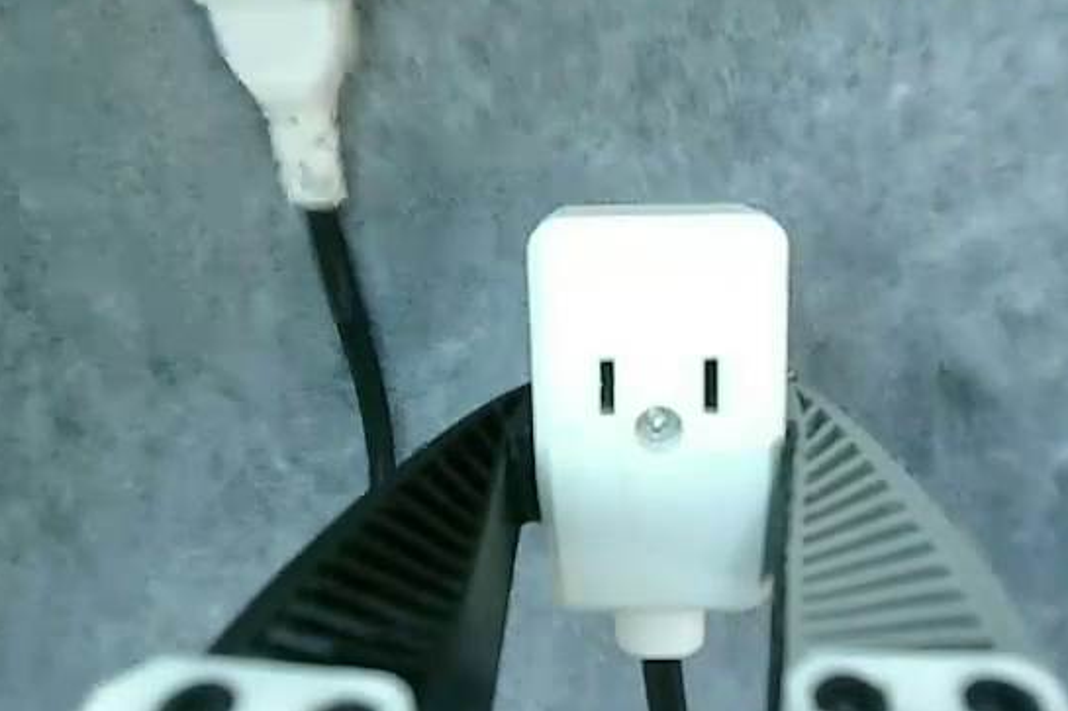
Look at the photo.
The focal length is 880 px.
| estimated width of the white plug at (657, 302) | 3 cm |
| measured depth of the white plug at (657, 302) | 11 cm |
